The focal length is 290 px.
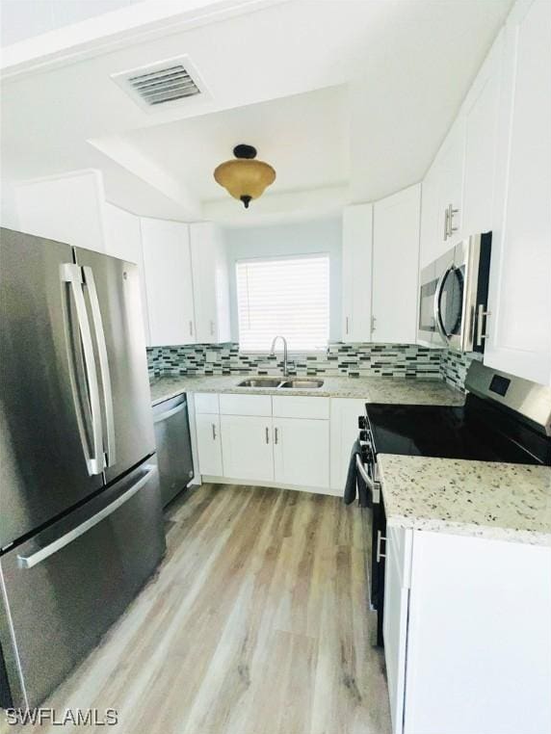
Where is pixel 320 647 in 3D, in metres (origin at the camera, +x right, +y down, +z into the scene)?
(0.20, 1.27, 1.31)

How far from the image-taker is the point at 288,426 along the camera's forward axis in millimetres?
2410

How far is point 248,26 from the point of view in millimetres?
886

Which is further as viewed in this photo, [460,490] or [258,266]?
[258,266]

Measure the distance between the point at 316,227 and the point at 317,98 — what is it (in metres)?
1.39

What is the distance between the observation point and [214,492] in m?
2.59

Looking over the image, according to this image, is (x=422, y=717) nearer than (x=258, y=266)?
Yes

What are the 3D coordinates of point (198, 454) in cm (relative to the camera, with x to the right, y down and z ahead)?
(-69, 79, 264)

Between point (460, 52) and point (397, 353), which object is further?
point (397, 353)

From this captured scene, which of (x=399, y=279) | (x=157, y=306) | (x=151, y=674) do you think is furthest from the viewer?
(x=157, y=306)

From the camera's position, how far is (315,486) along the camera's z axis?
2.45 metres

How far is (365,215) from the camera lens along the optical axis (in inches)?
89.1

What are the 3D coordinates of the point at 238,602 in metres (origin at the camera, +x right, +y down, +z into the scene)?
(-0.20, 1.24, 1.54)

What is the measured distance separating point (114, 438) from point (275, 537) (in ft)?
4.23

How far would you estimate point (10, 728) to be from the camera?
1069 mm

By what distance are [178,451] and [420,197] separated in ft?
8.40

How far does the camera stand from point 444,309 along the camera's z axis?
1161 millimetres

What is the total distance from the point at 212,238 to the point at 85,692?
288 centimetres

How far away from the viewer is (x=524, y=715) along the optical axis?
2.60 feet

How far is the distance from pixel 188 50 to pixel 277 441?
2.25 meters

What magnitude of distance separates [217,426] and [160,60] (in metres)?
2.21

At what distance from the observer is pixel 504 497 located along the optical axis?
2.70 ft

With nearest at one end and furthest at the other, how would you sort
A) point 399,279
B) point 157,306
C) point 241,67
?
point 241,67, point 399,279, point 157,306
